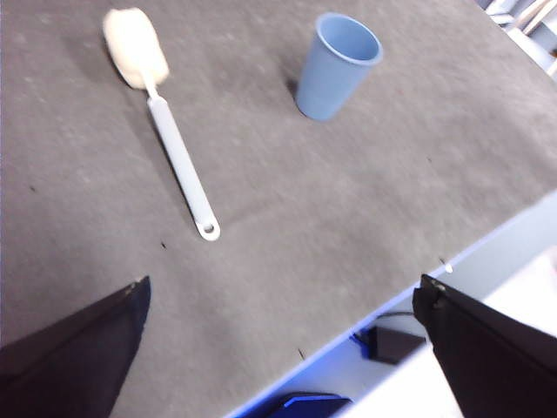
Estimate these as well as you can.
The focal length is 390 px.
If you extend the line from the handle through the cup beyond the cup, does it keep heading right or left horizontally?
right
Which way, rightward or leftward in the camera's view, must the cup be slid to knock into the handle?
leftward
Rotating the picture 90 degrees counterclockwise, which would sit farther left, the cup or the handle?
the cup
